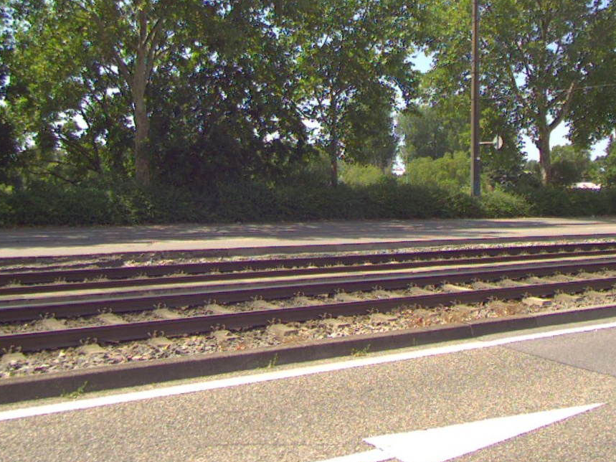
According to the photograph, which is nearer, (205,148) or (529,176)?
(205,148)

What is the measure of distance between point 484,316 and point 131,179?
20.1 m

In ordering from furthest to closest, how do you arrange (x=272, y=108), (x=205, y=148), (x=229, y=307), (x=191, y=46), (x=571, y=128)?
(x=571, y=128) → (x=191, y=46) → (x=272, y=108) → (x=205, y=148) → (x=229, y=307)

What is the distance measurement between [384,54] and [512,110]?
46.7 feet

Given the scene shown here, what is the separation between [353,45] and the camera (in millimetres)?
28833

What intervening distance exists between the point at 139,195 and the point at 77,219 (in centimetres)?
237

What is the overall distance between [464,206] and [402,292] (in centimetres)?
2725

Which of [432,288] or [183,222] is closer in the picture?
[432,288]

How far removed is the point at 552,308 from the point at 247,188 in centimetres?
2041

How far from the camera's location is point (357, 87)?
99.4 feet

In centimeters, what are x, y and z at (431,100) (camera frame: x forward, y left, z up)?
(4317, -742, 761)

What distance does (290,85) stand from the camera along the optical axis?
32.0 meters

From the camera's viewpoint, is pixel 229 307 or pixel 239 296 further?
pixel 239 296

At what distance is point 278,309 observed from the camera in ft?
25.2

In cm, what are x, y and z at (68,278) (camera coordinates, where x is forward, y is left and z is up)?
(1059, 366, -70)

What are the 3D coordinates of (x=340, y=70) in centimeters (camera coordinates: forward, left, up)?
(2953, -132, 648)

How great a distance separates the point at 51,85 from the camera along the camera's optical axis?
89.7 ft

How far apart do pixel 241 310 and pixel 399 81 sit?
87.1 feet

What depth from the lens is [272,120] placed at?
3382cm

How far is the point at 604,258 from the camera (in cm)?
1348

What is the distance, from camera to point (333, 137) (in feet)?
105

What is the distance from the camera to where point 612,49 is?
38.5 metres

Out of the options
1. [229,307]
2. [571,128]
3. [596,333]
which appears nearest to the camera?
[596,333]
